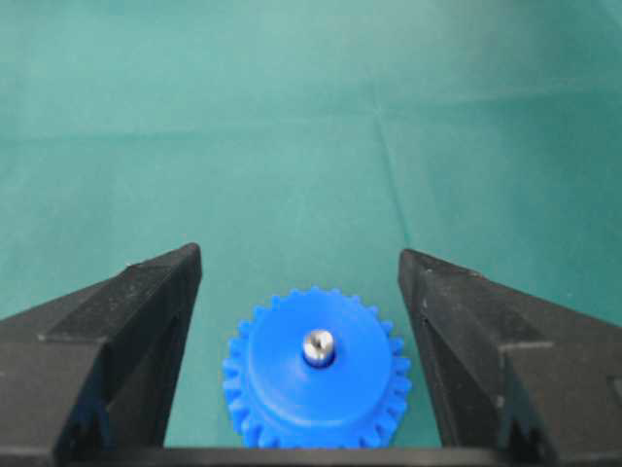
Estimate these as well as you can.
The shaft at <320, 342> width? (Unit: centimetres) 1.3 centimetres.
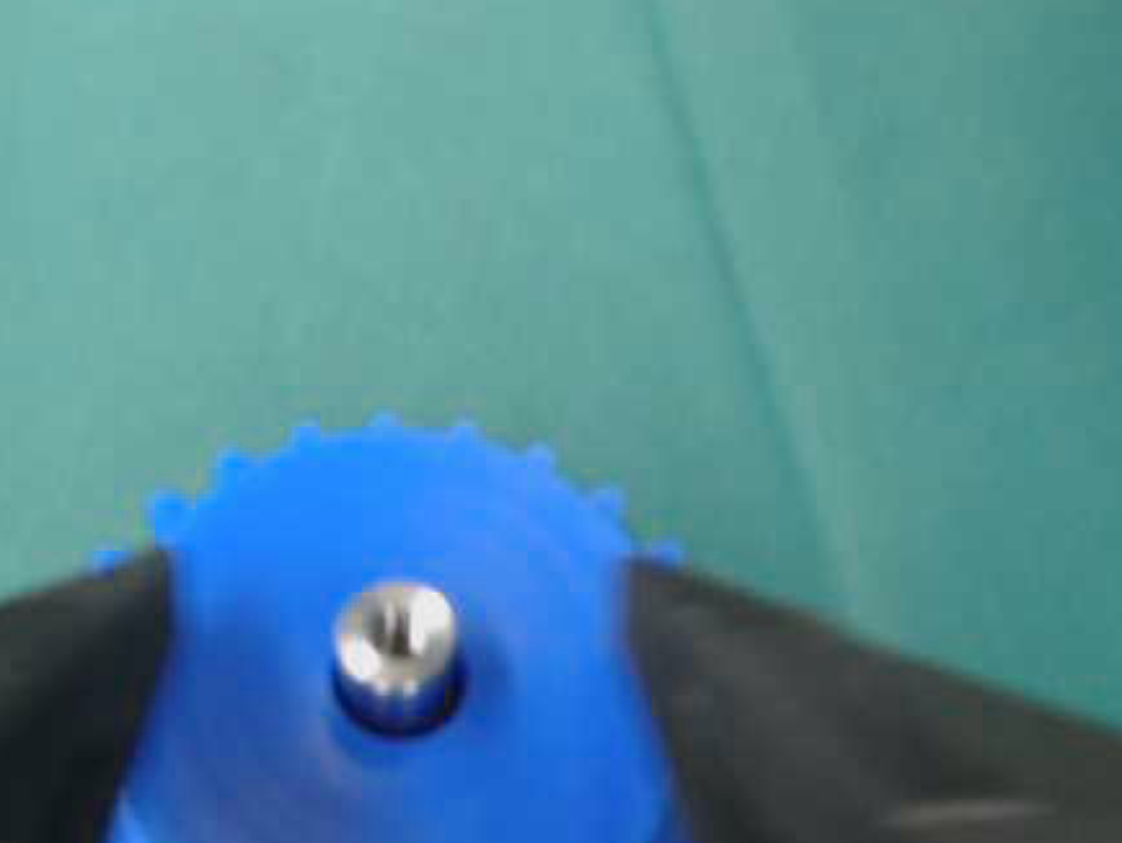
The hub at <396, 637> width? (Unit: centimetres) 1.2 centimetres.
